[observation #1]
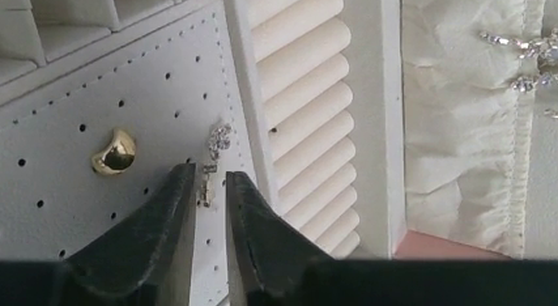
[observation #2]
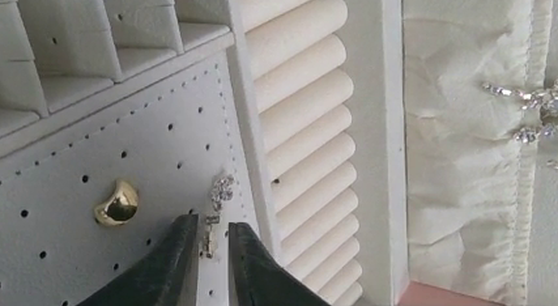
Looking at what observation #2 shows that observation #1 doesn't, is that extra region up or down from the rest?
up
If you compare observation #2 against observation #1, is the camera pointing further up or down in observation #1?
down
